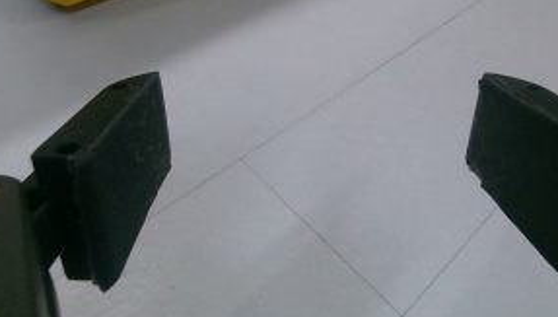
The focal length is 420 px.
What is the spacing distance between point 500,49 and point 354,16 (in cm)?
9.0

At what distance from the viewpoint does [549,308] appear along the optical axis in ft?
0.515

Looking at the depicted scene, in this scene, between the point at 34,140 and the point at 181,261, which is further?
the point at 34,140

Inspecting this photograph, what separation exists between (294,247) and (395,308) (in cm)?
4.3

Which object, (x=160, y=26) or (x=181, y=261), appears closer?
(x=181, y=261)

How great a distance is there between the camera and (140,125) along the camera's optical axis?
9.6cm

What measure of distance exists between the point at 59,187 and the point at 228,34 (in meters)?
0.190

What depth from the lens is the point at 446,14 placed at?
266mm

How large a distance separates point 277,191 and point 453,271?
7.8cm

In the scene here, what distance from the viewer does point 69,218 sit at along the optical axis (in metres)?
0.078

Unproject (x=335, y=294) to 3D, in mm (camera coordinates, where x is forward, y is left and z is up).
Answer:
(158, -21, -50)

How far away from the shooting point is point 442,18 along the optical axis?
0.263 m

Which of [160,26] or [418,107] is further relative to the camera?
[160,26]

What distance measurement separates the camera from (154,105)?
0.104 meters

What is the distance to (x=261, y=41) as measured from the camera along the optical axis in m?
0.244

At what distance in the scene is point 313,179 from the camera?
187 mm

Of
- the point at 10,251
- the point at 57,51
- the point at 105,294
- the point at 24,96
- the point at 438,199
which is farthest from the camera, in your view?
the point at 57,51

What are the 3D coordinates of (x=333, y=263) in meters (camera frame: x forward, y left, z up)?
(0.165, -0.021, -0.041)

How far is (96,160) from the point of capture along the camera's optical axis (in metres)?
0.076

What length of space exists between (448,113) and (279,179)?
9.6 centimetres

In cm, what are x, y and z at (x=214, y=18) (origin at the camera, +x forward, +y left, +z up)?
(25.6, 3.9, 8.6)

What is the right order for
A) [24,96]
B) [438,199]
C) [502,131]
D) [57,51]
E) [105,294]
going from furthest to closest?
[57,51]
[24,96]
[438,199]
[105,294]
[502,131]

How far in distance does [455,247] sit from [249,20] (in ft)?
0.569
